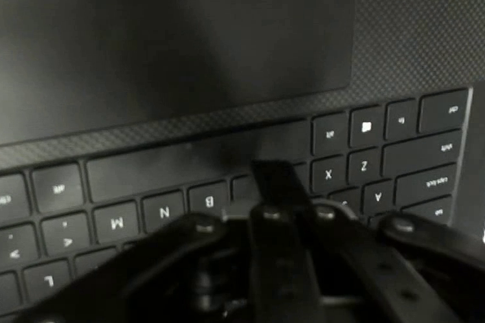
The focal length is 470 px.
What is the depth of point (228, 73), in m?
0.178
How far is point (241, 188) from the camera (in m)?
0.196
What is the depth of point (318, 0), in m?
0.180
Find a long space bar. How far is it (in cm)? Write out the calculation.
Pixel: (134, 173)
Edges: (88, 182), (310, 139)
Size in the image = √((310 − 88)² + (182 − 139)²) = 226 px
Real size ≈ 9.3 cm
Depth = focal length × real size ÷ size in the image = 470 × 9.3 ÷ 226 = 19.3 cm
